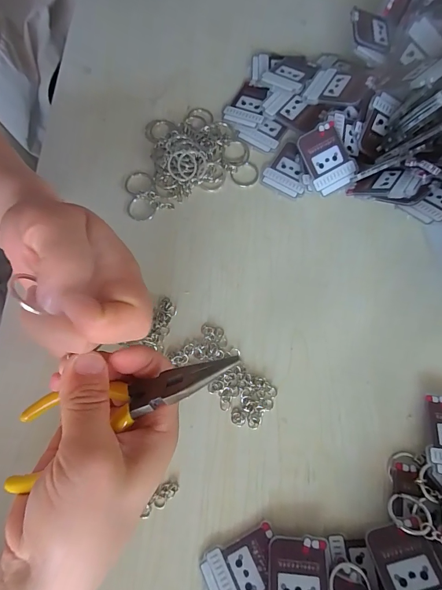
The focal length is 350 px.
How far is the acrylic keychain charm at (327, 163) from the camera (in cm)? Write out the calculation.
Opposite edges: (308, 132), (342, 188)
Real span ~ 5.4 cm
Apparent span = sqrt((342 - 308)**2 + (188 - 132)**2) = 66 px
Depth = focal length * real span / apparent span = 350 * 5.4 / 66 = 28.6 cm
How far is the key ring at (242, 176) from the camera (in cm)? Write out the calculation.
Opposite edges: (229, 174), (259, 174)
Real span ~ 2.6 cm
Apparent span = 259 - 229 = 30 px
Depth = focal length * real span / apparent span = 350 * 2.6 / 30 = 30.3 cm
